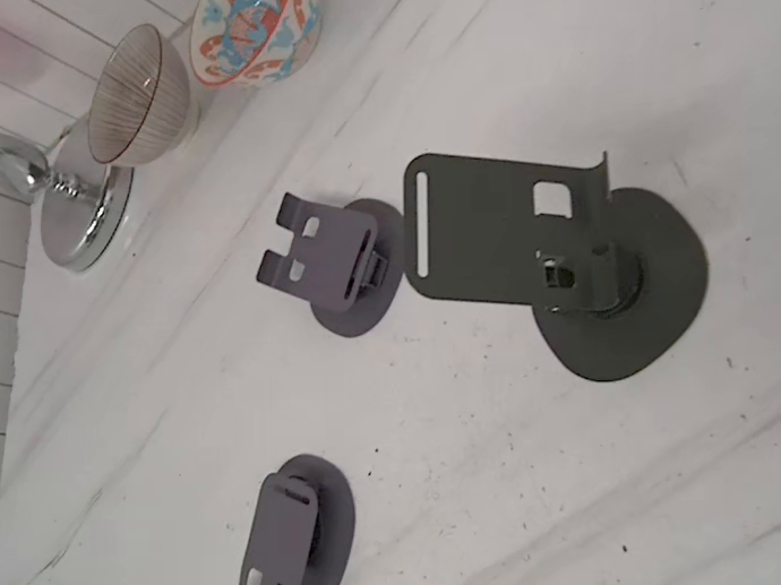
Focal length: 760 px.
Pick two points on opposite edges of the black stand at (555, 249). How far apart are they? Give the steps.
Real size ≈ 13.9 cm
Edges: (405, 171), (691, 320)
Apparent size = √((691 − 405)² + (320 − 171)²) = 322 px
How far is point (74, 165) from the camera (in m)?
0.767
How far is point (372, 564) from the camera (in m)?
0.416
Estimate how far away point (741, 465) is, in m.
0.300
